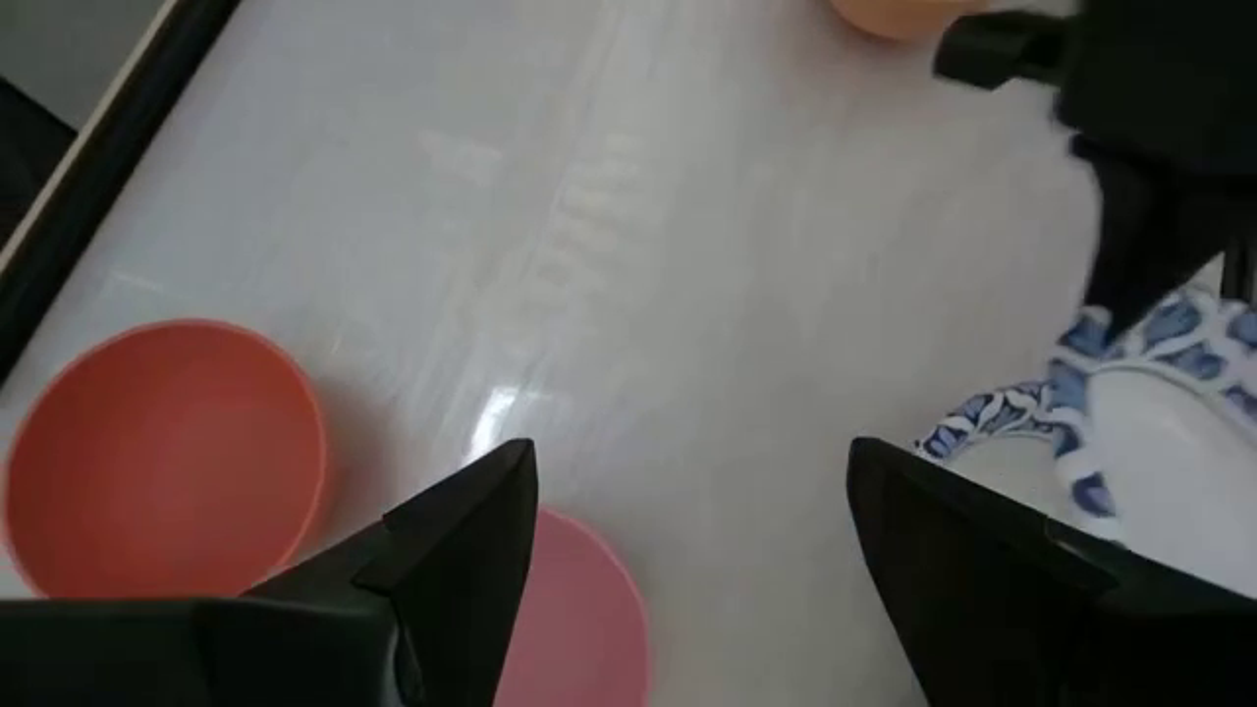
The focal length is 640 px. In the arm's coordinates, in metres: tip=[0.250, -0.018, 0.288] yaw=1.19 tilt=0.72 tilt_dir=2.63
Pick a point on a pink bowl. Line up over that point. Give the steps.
Pink bowl: pixel (588, 609)
Where the gripper would land: (605, 559)
Offset right in the image ≈ -0.007 m
Offset up in the image ≈ -0.025 m
Image right, in the arm's axes = (cos(yaw), sin(yaw)) = (cos(1.19), sin(1.19)) = (0.372, 0.928)
Image up, in the arm's axes = (-sin(yaw), cos(yaw)) = (-0.928, 0.372)
Move = offset right × image right + offset up × image up = -0.007 × (0.372, 0.928) + (-0.025) × (-0.928, 0.372) = (0.021, -0.016) m
New position = tip + move = (0.250, -0.018) + (0.021, -0.016) = (0.271, -0.034) m
Length of the move = √(0.021² + (-0.016)²) = 0.026 m
Lined up before moving (within 0.02 m)? 0.026 ≥ 0.02, so no
